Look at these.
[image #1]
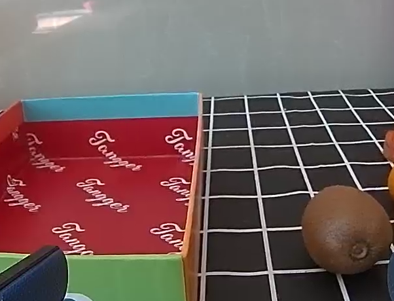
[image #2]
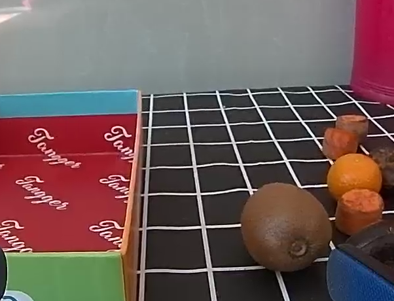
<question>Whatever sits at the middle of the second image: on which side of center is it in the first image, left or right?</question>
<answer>right</answer>
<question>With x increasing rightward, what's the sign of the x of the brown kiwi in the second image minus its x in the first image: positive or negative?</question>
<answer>negative</answer>
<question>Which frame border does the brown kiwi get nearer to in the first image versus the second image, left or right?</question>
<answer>right</answer>
